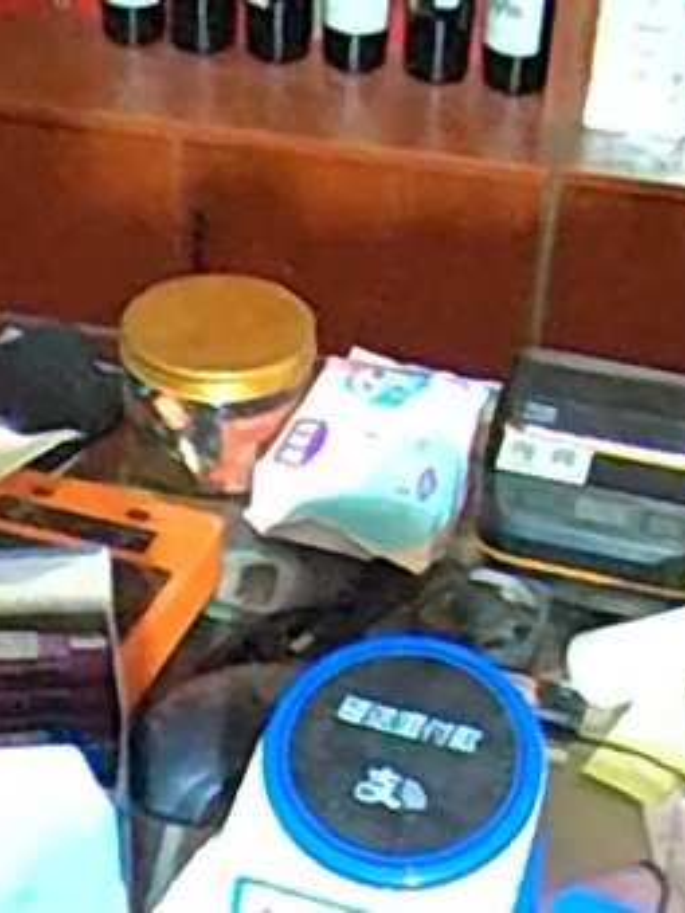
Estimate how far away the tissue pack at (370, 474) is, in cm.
67.6
